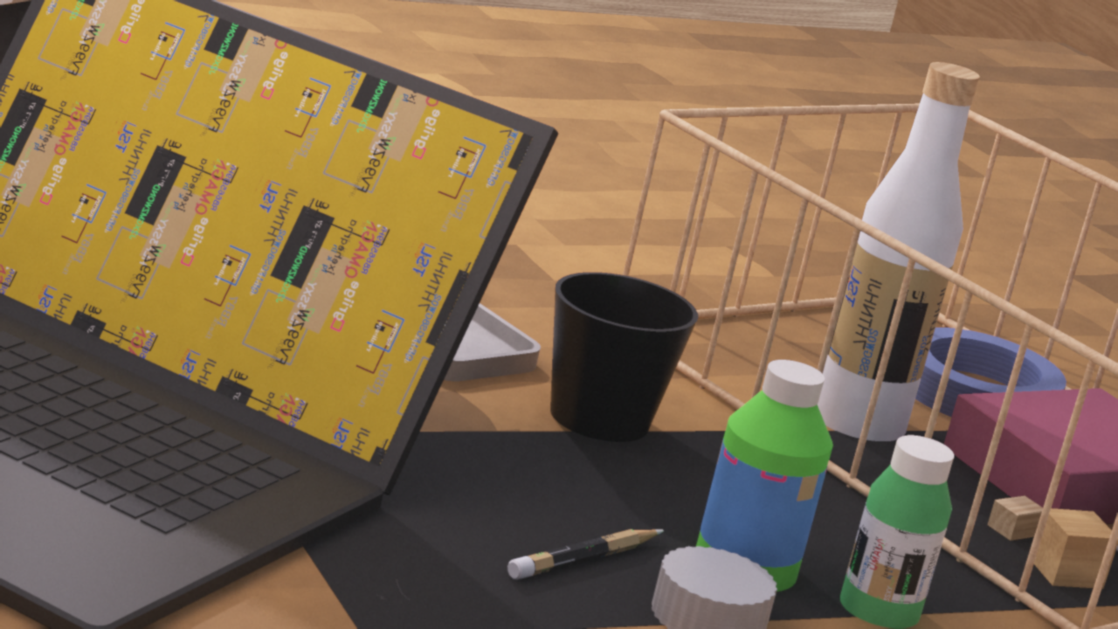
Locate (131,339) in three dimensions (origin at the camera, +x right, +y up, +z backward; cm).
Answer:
(-23.6, -1.4, -135.9)

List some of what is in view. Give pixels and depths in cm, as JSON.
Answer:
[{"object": "block", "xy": [1015, 517], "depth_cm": 141.2}, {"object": "box", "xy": [1042, 445], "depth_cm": 146.2}]

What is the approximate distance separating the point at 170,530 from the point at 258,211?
0.227 metres

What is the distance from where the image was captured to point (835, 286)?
1.765 m

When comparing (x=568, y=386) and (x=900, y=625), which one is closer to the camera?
(x=900, y=625)

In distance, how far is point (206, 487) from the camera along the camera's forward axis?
1.244 m

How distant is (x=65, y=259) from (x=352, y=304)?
0.600 ft

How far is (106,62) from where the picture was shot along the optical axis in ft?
4.630

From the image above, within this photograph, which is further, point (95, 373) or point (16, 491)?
point (95, 373)

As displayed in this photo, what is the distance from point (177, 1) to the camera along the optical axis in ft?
4.613

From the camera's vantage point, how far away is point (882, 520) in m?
1.266

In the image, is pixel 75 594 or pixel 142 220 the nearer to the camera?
pixel 75 594

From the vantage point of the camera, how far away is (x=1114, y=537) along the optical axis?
4.227 ft

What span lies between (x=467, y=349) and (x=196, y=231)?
21.6 cm

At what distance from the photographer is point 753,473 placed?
1268mm

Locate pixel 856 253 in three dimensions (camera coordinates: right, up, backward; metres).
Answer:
(0.181, 0.037, -1.495)

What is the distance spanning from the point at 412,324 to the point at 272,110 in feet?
0.516

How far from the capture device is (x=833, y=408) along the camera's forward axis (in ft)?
4.969
